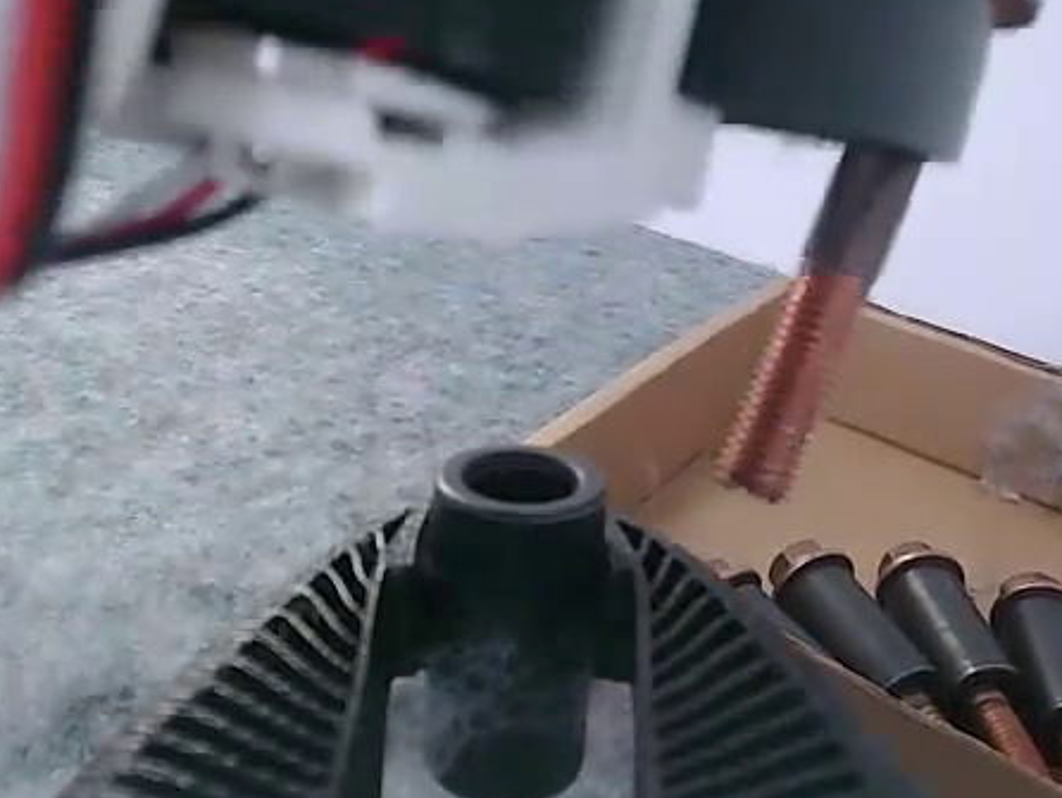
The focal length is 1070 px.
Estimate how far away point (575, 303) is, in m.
0.40
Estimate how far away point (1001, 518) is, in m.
0.30
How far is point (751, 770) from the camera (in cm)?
8.2
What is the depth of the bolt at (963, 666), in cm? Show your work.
Physical size: about 1.5 cm
Edges: (935, 681), (999, 647)
Size in the image = sqrt((999 - 935)^2 + (681 - 647)^2) = 72 px
Depth = focal length * physical size / size in the image = 1070 * 1.5 / 72 = 22.3 cm
